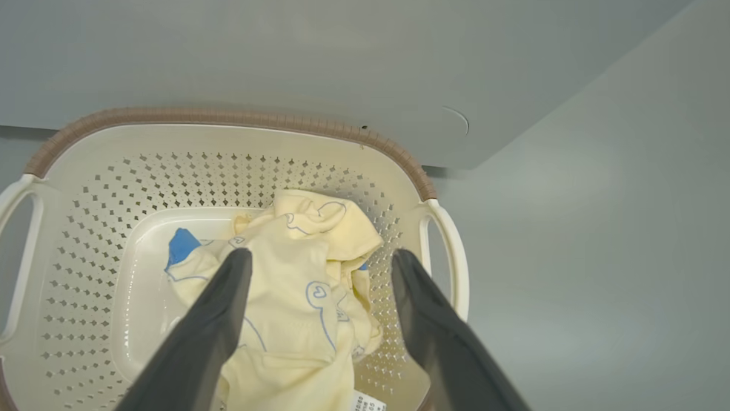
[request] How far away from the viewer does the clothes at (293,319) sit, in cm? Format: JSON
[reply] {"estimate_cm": 21.5}
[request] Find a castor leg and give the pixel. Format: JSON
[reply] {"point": null}
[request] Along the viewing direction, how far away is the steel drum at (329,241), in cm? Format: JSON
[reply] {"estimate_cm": null}
